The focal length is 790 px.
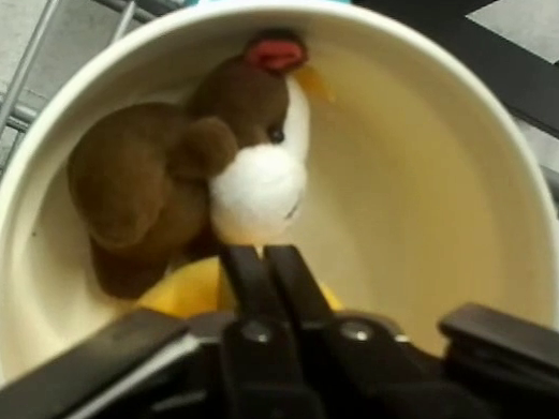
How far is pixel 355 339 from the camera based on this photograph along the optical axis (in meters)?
0.131

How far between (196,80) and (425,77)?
52 mm

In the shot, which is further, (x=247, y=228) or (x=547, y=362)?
(x=247, y=228)

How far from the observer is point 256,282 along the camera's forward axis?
0.154 metres

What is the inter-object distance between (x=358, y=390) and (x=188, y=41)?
9.2cm

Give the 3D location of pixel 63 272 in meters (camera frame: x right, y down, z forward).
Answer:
(-0.052, 0.015, 0.184)

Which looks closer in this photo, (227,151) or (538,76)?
(227,151)

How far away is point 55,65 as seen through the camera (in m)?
0.902

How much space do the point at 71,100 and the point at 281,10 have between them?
0.049 m

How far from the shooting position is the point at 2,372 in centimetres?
15.5

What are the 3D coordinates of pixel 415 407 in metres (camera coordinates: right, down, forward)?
(0.017, 0.026, 0.106)

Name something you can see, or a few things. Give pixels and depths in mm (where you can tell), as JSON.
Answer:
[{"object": "white muzzle", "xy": [260, 191], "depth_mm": 184}, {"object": "toy", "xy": [185, 288]}]

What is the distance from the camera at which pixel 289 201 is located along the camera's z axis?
0.190m

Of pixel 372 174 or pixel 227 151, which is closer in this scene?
pixel 227 151

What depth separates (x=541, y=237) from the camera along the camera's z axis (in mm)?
185

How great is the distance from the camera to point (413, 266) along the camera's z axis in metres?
0.205

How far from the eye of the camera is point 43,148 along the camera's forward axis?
0.160 m
